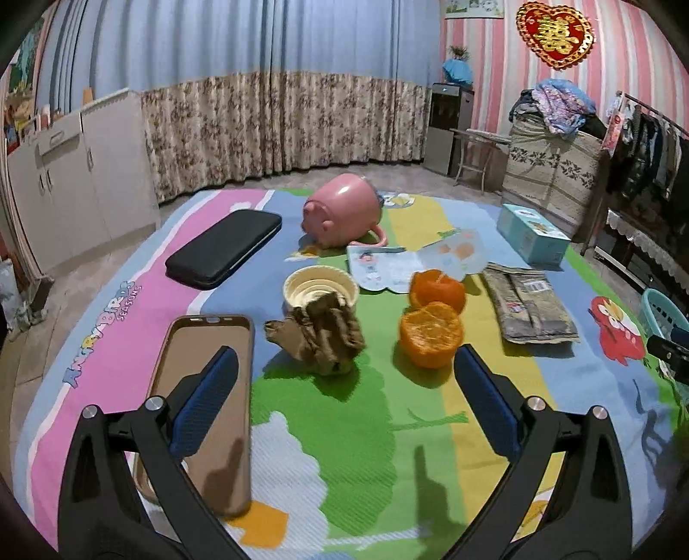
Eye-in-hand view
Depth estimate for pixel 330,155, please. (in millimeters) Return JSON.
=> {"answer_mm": 2383}
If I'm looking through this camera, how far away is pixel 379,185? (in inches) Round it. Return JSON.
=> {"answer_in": 82}
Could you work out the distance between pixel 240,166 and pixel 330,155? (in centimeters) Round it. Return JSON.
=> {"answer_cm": 87}
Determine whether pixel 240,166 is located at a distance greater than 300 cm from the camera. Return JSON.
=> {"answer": false}
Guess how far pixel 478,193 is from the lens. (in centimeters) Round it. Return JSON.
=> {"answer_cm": 217}
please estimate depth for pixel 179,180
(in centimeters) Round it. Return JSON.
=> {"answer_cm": 173}
